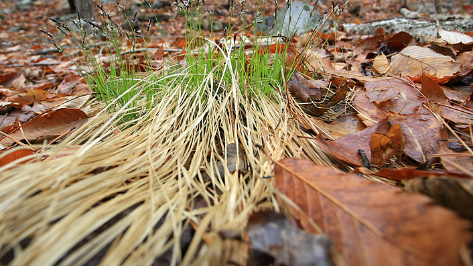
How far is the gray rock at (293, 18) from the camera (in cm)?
129.5
